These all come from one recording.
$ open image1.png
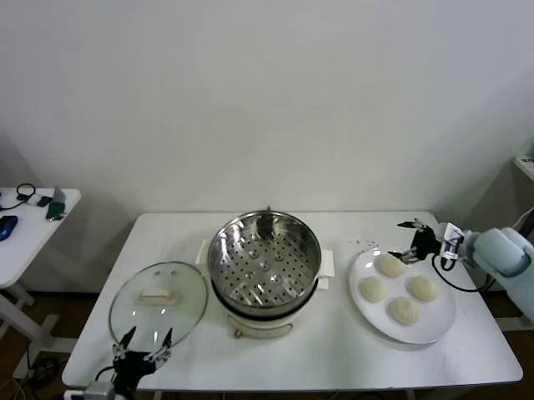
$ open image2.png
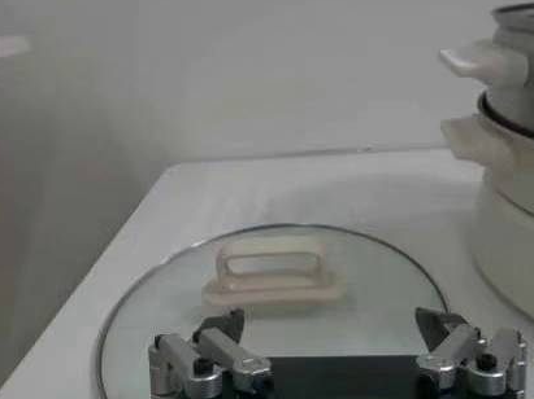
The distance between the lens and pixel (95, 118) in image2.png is 69.1 cm.
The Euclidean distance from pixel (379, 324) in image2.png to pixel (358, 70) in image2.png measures 41.9 cm.
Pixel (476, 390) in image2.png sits 13.8 cm from the camera.
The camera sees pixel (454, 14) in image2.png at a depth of 58.3 cm.
